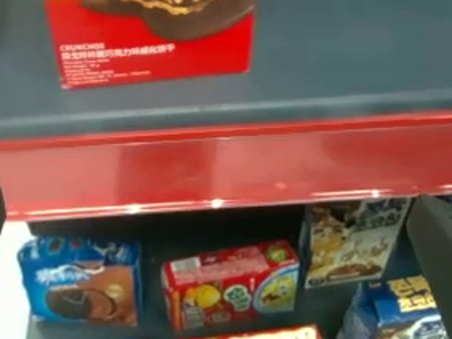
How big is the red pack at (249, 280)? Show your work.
Real size ≈ 15.3 cm
Edges: (164, 297), (298, 272)
Size in the image = sqrt((298 - 164)^2 + (297 - 272)^2) = 136 px
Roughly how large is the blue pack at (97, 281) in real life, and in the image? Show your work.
Real size ≈ 13.3 cm
Edges: (23, 276), (139, 284)
Size in the image = sqrt((139 - 23)^2 + (284 - 276)^2) = 116 px
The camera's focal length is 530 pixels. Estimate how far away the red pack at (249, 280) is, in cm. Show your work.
Distance = focal length * real size / size in the image = 530 * 15.3 / 136 = 59.6 cm
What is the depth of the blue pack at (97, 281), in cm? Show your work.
Distance = focal length * real size / size in the image = 530 * 13.3 / 116 = 60.8 cm
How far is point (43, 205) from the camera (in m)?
0.26
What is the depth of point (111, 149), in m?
0.25
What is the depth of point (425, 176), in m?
0.26
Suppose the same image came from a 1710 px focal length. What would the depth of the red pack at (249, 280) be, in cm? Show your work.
Distance = focal length * real size / size in the image = 1710 * 15.3 / 136 = 192.4 cm
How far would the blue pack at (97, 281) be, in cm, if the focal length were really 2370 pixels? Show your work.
Distance = focal length * real size / size in the image = 2370 * 13.3 / 116 = 271.7 cm
